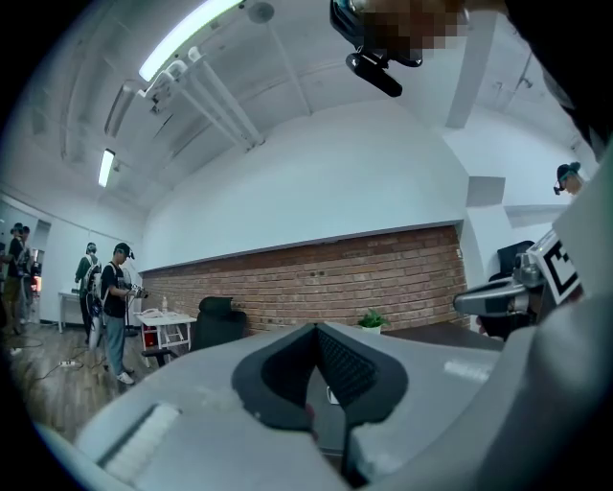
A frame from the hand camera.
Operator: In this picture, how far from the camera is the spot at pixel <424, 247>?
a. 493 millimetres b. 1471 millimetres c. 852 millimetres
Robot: c
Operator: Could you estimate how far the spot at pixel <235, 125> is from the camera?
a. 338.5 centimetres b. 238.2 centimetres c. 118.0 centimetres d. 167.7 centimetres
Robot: c
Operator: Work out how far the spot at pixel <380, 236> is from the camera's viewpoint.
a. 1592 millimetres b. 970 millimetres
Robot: b
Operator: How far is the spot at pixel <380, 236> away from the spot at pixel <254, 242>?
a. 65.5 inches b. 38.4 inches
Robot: b
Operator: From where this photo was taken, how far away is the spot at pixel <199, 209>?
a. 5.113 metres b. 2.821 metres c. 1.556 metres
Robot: c
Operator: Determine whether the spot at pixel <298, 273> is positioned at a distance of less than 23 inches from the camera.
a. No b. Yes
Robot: a
